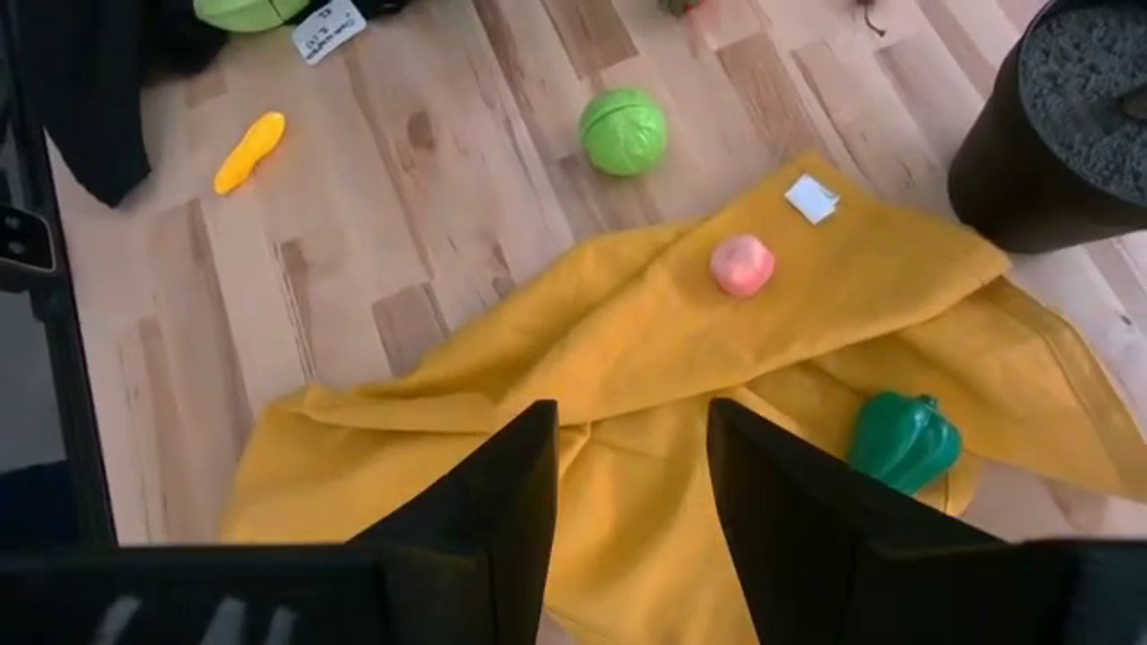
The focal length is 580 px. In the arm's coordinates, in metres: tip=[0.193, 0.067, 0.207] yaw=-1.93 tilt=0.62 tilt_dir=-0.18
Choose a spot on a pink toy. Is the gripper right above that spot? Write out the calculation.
Pink toy: at (742, 262)
Spot straight below the gripper: (653, 455)
Error right in the image: about 0.049 m
Error up in the image: about 0.097 m
Image right, in the arm's axes = (cos(yaw), sin(yaw)) = (cos(-1.93), sin(-1.93)) = (-0.352, -0.936)
Image up, in the arm's axes = (-sin(yaw), cos(yaw)) = (0.936, -0.352)
Move = error right * image right + error up * image up = 0.049 * (-0.352, -0.936) + 0.097 * (0.936, -0.352) = (0.074, -0.080) m
Goal = tip + move = (0.193, 0.067) + (0.074, -0.080) = (0.267, -0.013) m
Distance to move = sqrt(0.074^2 + (-0.080)^2) = 0.109 m
Lined up (within 0.02 m)? 0.109 >= 0.02, so no
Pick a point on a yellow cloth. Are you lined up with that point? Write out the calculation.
Yellow cloth: at (886, 312)
Spot straight below the gripper: (653, 455)
Error right in the image: about 0.121 m
Error up in the image: about 0.070 m
Image right, in the arm's axes = (cos(yaw), sin(yaw)) = (cos(-1.93), sin(-1.93)) = (-0.352, -0.936)
Image up, in the arm's axes = (-sin(yaw), cos(yaw)) = (0.936, -0.352)
Move = error right * image right + error up * image up = 0.121 * (-0.352, -0.936) + 0.070 * (0.936, -0.352) = (0.023, -0.138) m
Goal = tip + move = (0.193, 0.067) + (0.023, -0.138) = (0.216, -0.071) m
Distance to move = sqrt(0.023^2 + (-0.138)^2) = 0.140 m
Lined up (within 0.02 m)? 0.140 >= 0.02, so no
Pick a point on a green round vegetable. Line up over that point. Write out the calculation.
Green round vegetable: at (622, 126)
Spot straight below the gripper: (653, 455)
Error right in the image: about -0.013 m
Error up in the image: about 0.180 m
Image right, in the arm's axes = (cos(yaw), sin(yaw)) = (cos(-1.93), sin(-1.93)) = (-0.352, -0.936)
Image up, in the arm's axes = (-sin(yaw), cos(yaw)) = (0.936, -0.352)
Move = error right * image right + error up * image up = -0.013 * (-0.352, -0.936) + 0.180 * (0.936, -0.352) = (0.173, -0.051) m
Goal = tip + move = (0.193, 0.067) + (0.173, -0.051) = (0.366, 0.016) m
Distance to move = sqrt(0.173^2 + (-0.051)^2) = 0.180 m
Lined up already (within 0.02 m)? 0.180 >= 0.02, so no
